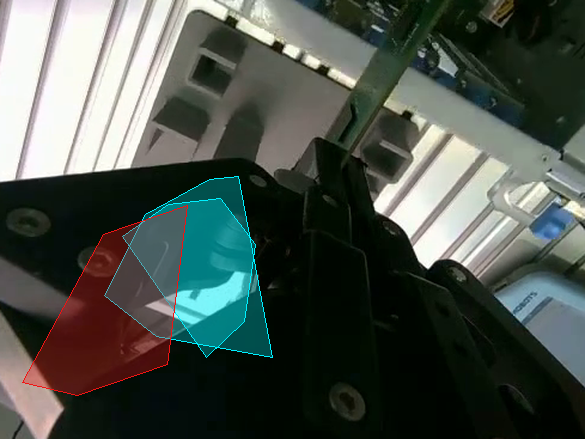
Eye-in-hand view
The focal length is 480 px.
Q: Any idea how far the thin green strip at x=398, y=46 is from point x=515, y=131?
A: ~0.087 m.
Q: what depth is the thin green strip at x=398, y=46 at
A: ~0.156 m.
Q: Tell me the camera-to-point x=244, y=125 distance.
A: ~0.384 m.
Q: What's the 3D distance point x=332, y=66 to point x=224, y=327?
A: ~0.151 m.
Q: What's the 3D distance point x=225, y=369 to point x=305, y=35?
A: ~0.158 m.
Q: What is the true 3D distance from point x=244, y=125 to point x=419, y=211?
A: ~0.181 m.
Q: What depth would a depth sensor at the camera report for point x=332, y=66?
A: ~0.200 m.
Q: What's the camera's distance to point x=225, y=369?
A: ~0.070 m.
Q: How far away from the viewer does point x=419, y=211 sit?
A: ~0.440 m.
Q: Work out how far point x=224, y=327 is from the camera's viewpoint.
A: ~0.077 m.
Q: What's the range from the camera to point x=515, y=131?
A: ~0.211 m.
